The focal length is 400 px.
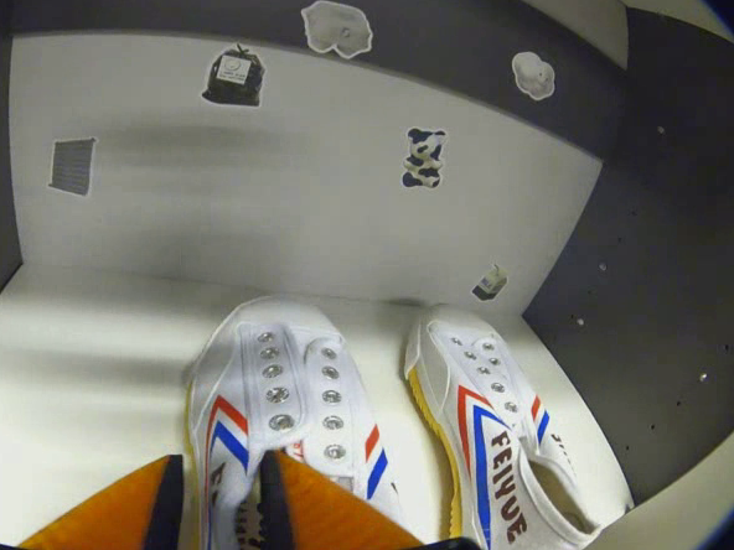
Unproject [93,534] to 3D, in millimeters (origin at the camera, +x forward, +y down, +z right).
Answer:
(60, 75, -58)

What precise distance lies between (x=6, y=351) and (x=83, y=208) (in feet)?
0.419

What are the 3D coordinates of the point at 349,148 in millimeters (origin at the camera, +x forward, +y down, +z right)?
(263, -98, -8)

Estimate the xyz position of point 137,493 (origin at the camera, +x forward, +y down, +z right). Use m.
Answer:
(0.087, 0.076, -0.061)

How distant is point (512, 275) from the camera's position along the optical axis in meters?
0.407

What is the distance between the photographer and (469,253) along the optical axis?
365mm

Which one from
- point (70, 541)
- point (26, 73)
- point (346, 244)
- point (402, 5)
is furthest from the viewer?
point (346, 244)

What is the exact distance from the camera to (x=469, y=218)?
1.107 ft

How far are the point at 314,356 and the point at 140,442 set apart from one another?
0.104 metres

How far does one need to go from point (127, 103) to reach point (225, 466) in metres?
0.237

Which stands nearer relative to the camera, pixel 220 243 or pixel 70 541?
pixel 70 541

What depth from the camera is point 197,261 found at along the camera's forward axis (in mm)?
277

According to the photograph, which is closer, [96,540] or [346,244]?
[96,540]

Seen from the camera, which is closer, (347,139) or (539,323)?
(347,139)

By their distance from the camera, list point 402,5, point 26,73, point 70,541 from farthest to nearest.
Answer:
1. point 402,5
2. point 26,73
3. point 70,541

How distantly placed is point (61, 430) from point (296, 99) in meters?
0.259

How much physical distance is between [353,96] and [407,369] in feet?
0.697

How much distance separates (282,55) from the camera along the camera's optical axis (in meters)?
0.209

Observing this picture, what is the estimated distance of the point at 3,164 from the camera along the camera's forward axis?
0.165 metres

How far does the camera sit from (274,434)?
0.149 meters

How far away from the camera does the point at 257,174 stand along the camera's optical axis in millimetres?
253

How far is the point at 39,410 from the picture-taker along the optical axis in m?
0.138

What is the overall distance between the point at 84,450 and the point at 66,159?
21.0 centimetres
